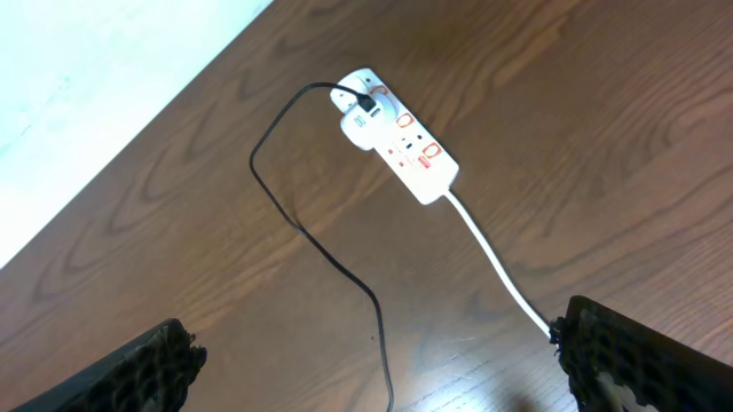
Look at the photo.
Tell me the distance from the viewpoint to the surface at <363, 63>.
A. 251 mm B. 531 mm
Answer: B. 531 mm
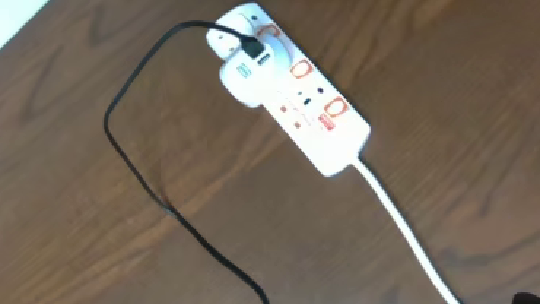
Tell me the distance from the viewpoint to the surface at <442, 176>.
A. 286 mm B. 456 mm
Answer: B. 456 mm
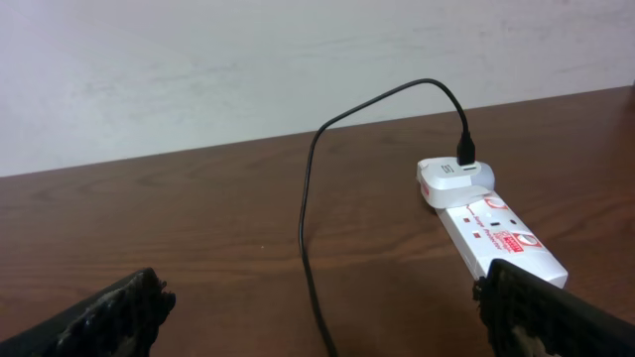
Tell me the distance from the viewpoint to the surface at <364, 165>.
A. 296 mm B. 479 mm
Answer: B. 479 mm
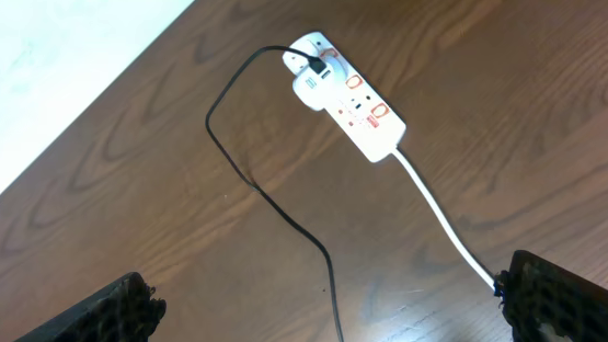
Tell me the distance from the viewpoint to the surface at <216, 154>.
A. 560 mm B. 900 mm
Answer: A. 560 mm
